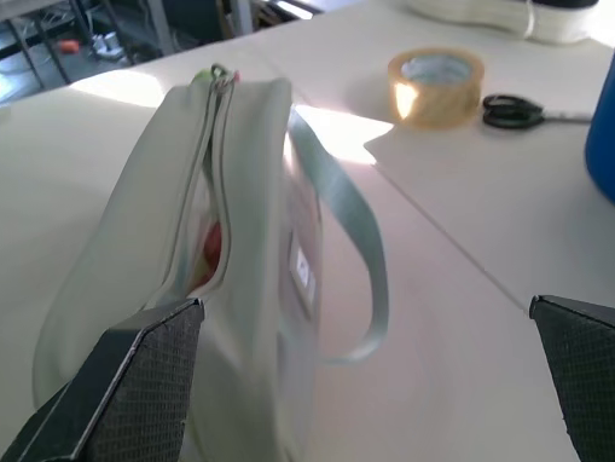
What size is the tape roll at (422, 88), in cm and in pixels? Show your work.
Real size ≈ 9.4 cm
Endpoints: (389, 88), (480, 88)
Size in the image = 480 - 389 = 91 px
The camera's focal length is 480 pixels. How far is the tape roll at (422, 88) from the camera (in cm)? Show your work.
Distance from the camera = focal length × real size / size in the image = 480 × 9.4 / 91 = 49.6 cm
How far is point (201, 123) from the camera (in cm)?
23.4
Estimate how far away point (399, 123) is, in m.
0.53
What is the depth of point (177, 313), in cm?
8.8
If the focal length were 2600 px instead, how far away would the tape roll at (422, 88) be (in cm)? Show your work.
Distance from the camera = focal length × real size / size in the image = 2600 × 9.4 / 91 = 268.6 cm
